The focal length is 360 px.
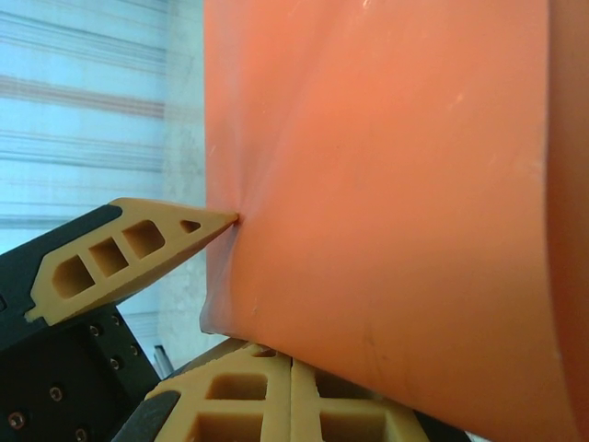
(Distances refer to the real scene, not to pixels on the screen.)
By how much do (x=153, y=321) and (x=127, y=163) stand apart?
316 millimetres

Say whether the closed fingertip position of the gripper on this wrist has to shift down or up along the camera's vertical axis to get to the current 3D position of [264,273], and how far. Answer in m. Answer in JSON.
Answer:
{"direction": "up", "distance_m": 0.020}

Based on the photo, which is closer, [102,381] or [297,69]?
[297,69]

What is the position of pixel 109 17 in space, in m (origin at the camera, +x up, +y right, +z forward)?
(0.367, -0.334, 0.654)

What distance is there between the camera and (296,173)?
3.31 inches

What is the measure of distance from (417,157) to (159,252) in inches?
3.44

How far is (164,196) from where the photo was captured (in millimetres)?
663

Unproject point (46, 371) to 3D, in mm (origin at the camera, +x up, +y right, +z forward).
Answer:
(-50, -80, 117)

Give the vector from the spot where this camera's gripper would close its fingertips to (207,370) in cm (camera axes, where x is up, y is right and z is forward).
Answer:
(0.4, -1.7, -2.2)

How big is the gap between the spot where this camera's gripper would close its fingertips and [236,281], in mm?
31

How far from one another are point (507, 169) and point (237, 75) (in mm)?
111

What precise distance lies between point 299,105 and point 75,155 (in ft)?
2.255

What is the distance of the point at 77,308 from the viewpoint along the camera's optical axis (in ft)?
0.345

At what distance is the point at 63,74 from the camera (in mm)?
629

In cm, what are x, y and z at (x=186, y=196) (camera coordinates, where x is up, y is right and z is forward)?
(3.1, -14.8, 50.7)

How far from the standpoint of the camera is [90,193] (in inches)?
26.03

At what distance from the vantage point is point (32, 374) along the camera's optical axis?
113 millimetres

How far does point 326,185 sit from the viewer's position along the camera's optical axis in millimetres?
73

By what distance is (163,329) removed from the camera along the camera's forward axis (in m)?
0.654

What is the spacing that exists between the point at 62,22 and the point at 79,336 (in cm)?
69.5

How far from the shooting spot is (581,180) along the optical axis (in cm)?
3.7

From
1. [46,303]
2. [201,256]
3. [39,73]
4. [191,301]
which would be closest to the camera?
[46,303]

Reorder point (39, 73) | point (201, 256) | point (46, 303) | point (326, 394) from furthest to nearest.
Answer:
point (39, 73)
point (201, 256)
point (46, 303)
point (326, 394)

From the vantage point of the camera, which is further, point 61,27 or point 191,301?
point 61,27

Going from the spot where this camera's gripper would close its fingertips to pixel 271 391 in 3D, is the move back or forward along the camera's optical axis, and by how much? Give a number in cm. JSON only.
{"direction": "back", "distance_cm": 3.0}

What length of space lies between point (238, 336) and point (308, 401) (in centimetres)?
5.5

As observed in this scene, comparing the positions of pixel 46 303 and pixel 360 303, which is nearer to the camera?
pixel 360 303
